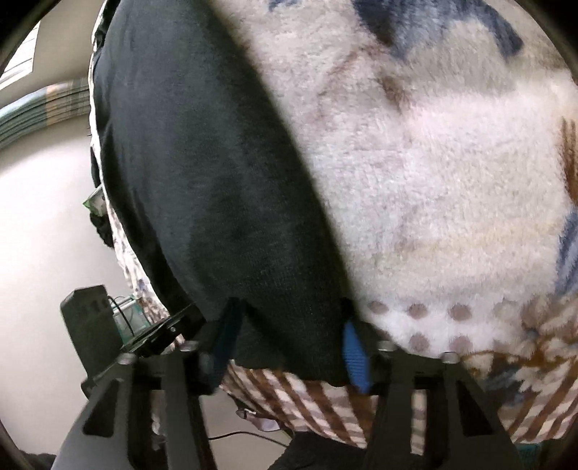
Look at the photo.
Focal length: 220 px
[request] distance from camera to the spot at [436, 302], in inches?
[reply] Relative to the camera, the spot at [436, 302] sits at a depth of 3.1 inches.
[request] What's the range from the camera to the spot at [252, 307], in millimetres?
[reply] The spot at [252, 307] sits 128 millimetres from the camera.
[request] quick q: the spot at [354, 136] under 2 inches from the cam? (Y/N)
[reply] N.
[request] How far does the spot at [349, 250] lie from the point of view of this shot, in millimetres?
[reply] The spot at [349, 250] appears at a camera distance of 98 millimetres.
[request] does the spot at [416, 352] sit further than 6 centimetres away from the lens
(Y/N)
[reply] Y.
